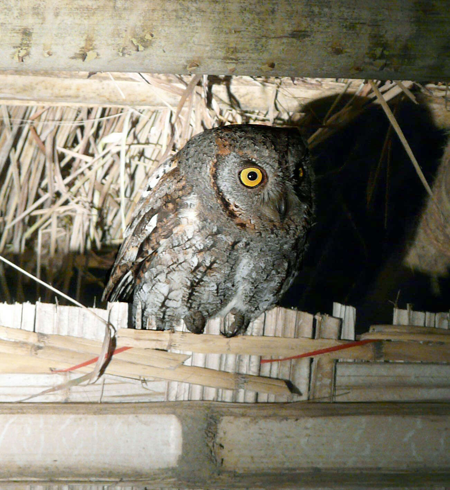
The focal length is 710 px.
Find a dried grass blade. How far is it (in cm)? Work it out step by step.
Position in the image: (402, 139)
Endpoints: (370, 80), (438, 208)
Size in the image = √((438 − 370)² + (208 − 80)²) = 145 px
Physical size ≈ 10.0 cm
Distance = focal length × physical size / size in the image = 710 × 10.0 / 145 = 49.0 cm
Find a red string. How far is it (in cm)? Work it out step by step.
Position in the image: (321, 350)
Endpoints: (261, 363), (376, 339)
Size in the image = √((376 − 261)² + (363 − 339)²) = 117 px
Physical size ≈ 8.1 cm
Distance = focal length × physical size / size in the image = 710 × 8.1 / 117 = 49.2 cm
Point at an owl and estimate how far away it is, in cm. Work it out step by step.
Position in the image: (217, 228)
Endpoints: (141, 321), (298, 133)
Size in the image = √((298 − 141)² + (321 − 133)²) = 245 px
Physical size ≈ 18.8 cm
Distance = focal length × physical size / size in the image = 710 × 18.8 / 245 = 54.5 cm
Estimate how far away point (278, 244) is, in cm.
54.9
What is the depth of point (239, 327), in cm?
60.4
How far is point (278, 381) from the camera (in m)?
0.488
